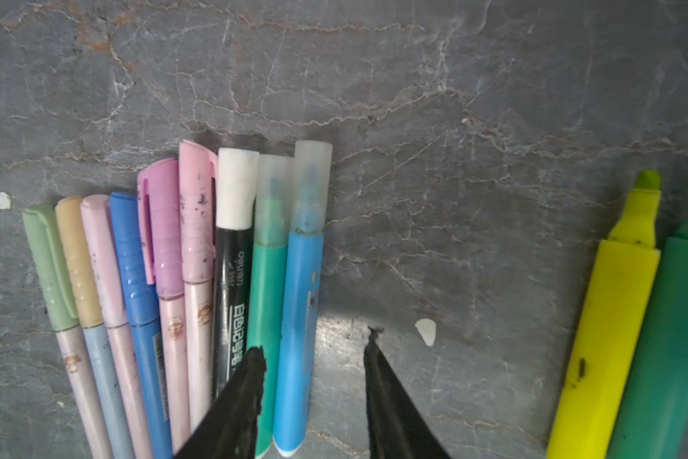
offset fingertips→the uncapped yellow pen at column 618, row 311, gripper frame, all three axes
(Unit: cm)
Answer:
11.5 to the right, 0.9 up, 1.2 forward
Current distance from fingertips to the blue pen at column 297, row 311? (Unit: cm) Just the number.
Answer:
2.4
